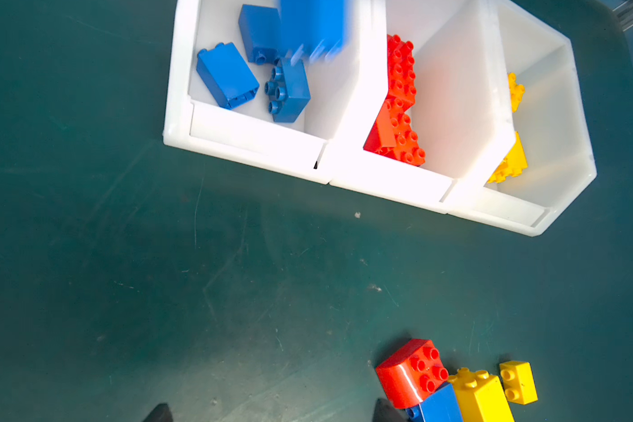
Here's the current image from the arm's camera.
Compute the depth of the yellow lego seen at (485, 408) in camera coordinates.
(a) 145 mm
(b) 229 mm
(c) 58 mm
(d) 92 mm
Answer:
(b)
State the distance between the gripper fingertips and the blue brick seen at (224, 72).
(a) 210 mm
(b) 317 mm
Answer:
(a)
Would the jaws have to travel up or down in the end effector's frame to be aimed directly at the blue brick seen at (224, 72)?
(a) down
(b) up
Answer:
(b)
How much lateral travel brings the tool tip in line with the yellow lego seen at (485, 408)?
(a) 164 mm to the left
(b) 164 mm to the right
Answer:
(b)
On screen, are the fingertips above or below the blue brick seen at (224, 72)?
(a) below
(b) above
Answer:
(a)
